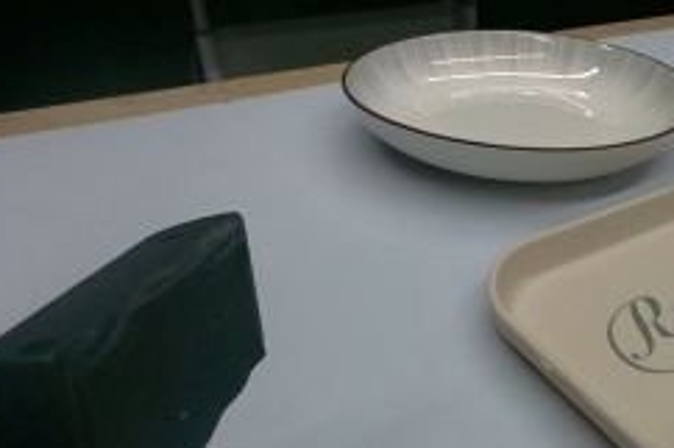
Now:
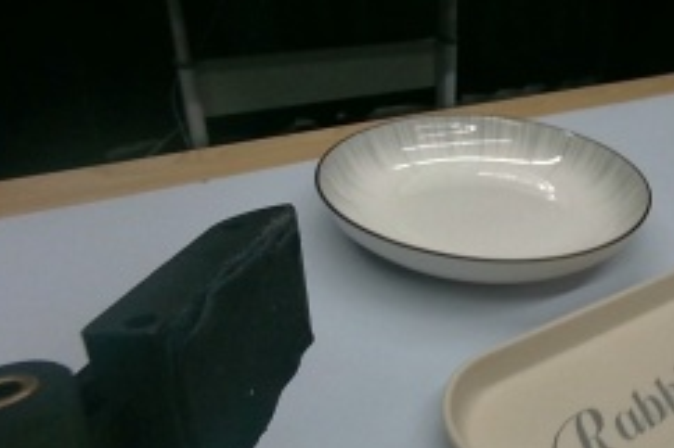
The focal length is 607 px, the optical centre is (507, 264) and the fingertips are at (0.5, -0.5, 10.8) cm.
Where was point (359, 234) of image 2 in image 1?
[389, 130]
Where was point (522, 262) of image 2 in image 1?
[565, 151]
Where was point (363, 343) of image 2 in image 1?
[397, 241]
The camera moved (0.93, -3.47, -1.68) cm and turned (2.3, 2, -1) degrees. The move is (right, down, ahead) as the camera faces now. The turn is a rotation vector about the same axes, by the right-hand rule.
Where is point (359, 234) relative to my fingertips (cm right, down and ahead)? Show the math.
In image 1: (389, 130)
Lens distortion: small
Without the rotation = (389, 130) rotated by (-2.3, -2, 1) degrees = (370, 152)
Parallax in y = 152 - 234 = -82 px
Pixels from centre = 152 - 264 = -112 px
Depth = (focal length * move down - pixels from centre * move ahead) / parallax = (607 * (-3.47) - (-112) * (-1.68)) / (-82) = (-2106.29 - 188.16) / (-82) = -2294.45 / (-82) = 28.0 cm
Right of the camera = (x - centre x) * depth / focal length = (359 - 507) * 28.0 / 607 = -6.8 cm
Down from the camera = (y - centre y) * depth / focal length = (234 - 264) * 28.0 / 607 = -1.4 cm
Offset = (right, down, depth) - fingertips = (-6.8, -1.4, 28.0) - (0.5, -0.5, 10.8) = (-7.3, -0.9, 17.2) cm
If I closed now, would that point be between the fingertips? no
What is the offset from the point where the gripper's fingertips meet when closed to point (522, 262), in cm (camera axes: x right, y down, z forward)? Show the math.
In image 1: (565, 151)
Lens distortion: small
Without the rotation = (565, 151) rotated by (-2.3, -2, 1) degrees = (545, 177)
Parallax in y = 177 - 262 = -85 px
Pixels from centre = 177 - 264 = -87 px
Depth = (focal length * move down - pixels from centre * move ahead) / parallax = (607 * (-3.47) - (-87) * (-1.68)) / (-85) = (-2106.29 - 146.16) / (-85) = -2252.45 / (-85) = 26.5 cm
Right of the camera = (x - centre x) * depth / focal length = (522 - 507) * 26.5 / 607 = 0.7 cm
Down from the camera = (y - centre y) * depth / focal length = (262 - 264) * 26.5 / 607 = -0.1 cm
Offset = (right, down, depth) - fingertips = (0.7, -0.1, 26.5) - (0.5, -0.5, 10.8) = (0.2, 0.4, 15.7) cm
If I closed now, would that point be between the fingertips? no
